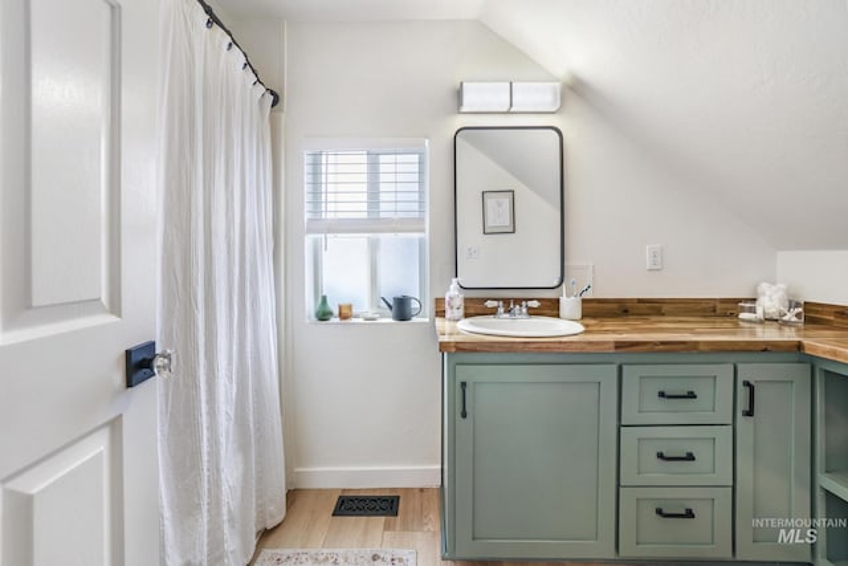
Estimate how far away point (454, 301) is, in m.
1.971
